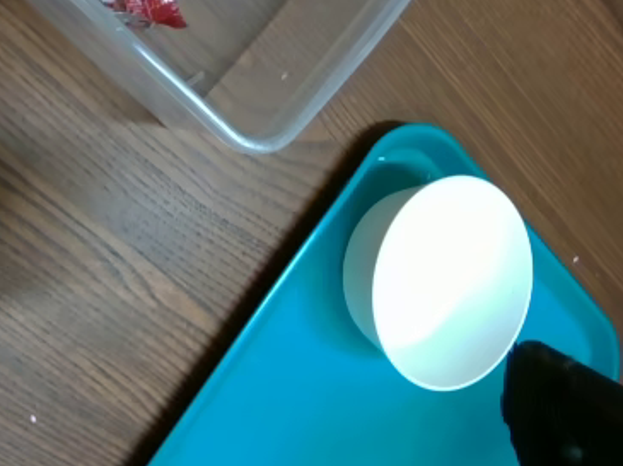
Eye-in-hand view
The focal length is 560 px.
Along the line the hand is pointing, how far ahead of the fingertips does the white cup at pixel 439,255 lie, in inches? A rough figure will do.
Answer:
around 8 in
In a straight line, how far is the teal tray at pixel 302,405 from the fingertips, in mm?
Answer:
around 255 mm
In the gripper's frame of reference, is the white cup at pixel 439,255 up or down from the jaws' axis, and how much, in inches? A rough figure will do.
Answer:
down: 5 in
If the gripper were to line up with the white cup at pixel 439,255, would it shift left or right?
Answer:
right
